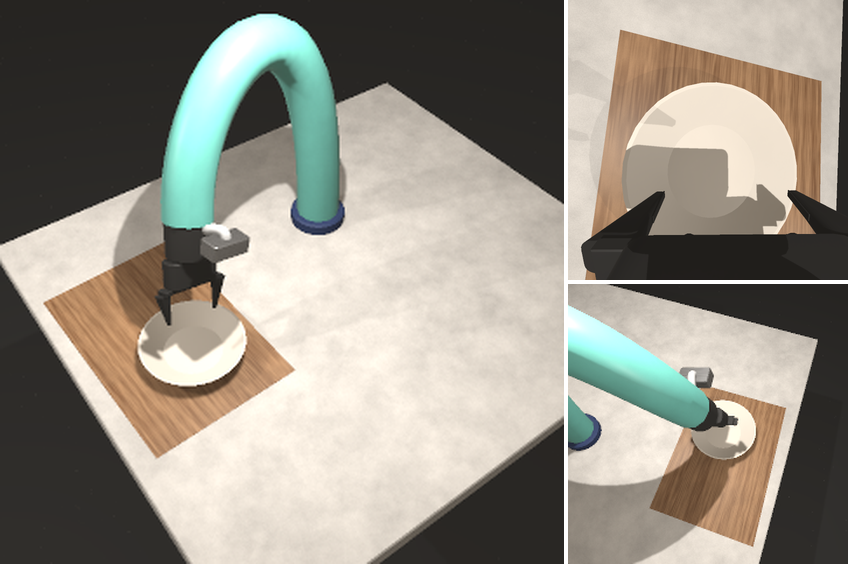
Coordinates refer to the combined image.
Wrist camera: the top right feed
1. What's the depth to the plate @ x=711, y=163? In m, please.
About 0.170 m.
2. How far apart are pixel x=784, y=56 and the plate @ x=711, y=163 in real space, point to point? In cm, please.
About 15.0 cm apart.
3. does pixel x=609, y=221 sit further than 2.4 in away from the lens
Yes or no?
Yes
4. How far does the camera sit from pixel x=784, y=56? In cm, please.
21.1 cm from the camera.
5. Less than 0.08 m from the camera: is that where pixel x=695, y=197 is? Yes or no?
No
